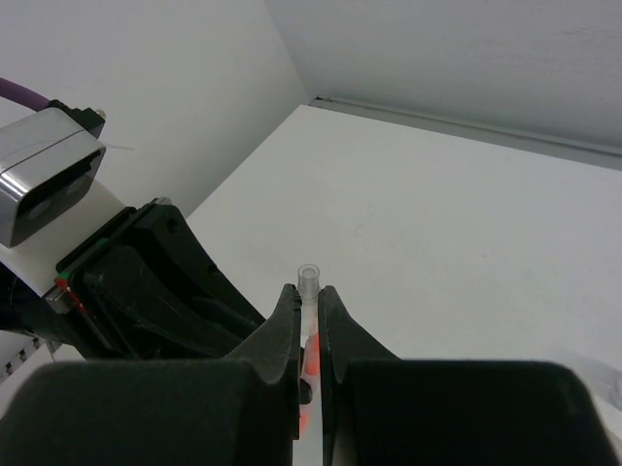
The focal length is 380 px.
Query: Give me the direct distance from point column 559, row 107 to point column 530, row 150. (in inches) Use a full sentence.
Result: The vector from point column 559, row 107 to point column 530, row 150 has a length of 2.8 in.
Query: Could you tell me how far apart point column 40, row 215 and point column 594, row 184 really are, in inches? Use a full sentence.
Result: From point column 40, row 215 to point column 594, row 184 it is 21.9 in.
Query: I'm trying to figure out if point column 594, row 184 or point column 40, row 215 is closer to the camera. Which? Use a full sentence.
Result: Comparing point column 594, row 184 and point column 40, row 215, the smaller distance from the camera belongs to point column 40, row 215.
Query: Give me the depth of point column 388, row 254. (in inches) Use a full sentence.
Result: The z-distance from the camera to point column 388, row 254 is 20.7 in.
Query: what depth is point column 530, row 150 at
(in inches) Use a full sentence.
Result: The range from the camera to point column 530, row 150 is 21.4 in.
